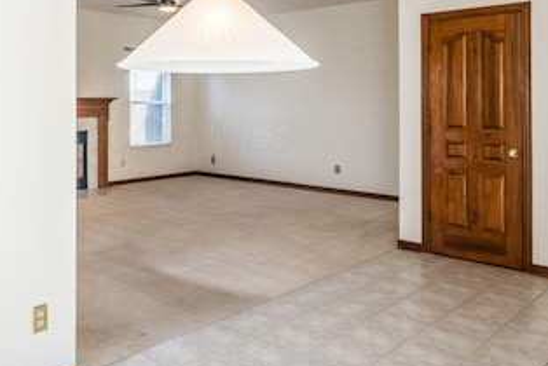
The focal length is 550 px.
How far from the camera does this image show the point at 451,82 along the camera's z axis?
4.87 metres

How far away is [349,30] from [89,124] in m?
3.98

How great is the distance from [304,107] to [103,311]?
18.7 ft

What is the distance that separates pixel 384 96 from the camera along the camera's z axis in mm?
7802

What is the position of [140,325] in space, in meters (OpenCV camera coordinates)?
(-0.80, 0.84, 3.25)

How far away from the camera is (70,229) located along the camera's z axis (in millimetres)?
2466

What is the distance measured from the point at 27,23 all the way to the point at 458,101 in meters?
3.72

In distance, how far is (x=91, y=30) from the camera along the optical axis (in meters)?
7.82

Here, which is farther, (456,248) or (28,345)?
(456,248)

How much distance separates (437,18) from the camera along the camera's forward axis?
4820 mm

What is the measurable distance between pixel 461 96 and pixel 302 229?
6.75ft

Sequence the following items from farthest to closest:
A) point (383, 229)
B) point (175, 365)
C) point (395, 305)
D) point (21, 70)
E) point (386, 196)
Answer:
point (386, 196), point (383, 229), point (395, 305), point (175, 365), point (21, 70)

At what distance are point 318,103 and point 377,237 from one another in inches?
128

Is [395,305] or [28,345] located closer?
[28,345]

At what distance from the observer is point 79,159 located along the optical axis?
24.7ft

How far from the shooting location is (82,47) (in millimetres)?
7722

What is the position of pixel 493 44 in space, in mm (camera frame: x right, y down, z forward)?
(1713, -1125, 4652)

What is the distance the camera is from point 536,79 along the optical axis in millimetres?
4553

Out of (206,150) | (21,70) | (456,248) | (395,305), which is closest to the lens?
(21,70)

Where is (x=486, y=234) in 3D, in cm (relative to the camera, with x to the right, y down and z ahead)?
(167, 39, 485)

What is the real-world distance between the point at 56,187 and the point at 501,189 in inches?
143

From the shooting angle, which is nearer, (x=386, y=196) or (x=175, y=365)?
(x=175, y=365)

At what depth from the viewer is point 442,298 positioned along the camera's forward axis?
157 inches
